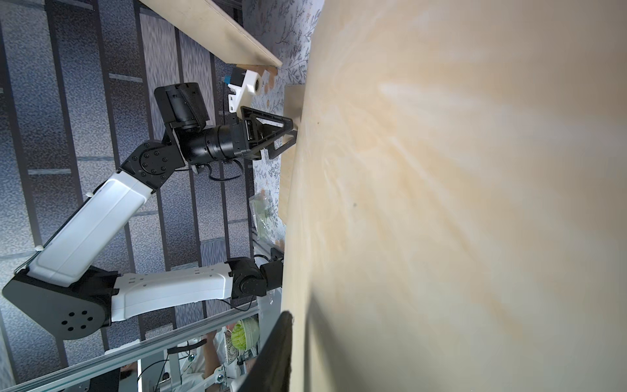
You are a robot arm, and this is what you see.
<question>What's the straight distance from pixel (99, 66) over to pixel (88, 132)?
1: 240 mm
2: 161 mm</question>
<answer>2: 161 mm</answer>
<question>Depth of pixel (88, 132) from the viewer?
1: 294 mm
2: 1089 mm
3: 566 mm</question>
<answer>3: 566 mm</answer>
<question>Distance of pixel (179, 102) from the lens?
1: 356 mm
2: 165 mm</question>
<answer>1: 356 mm</answer>
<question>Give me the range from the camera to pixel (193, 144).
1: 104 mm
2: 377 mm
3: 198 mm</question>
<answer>2: 377 mm</answer>
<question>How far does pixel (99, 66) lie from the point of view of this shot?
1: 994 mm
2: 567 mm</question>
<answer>2: 567 mm</answer>
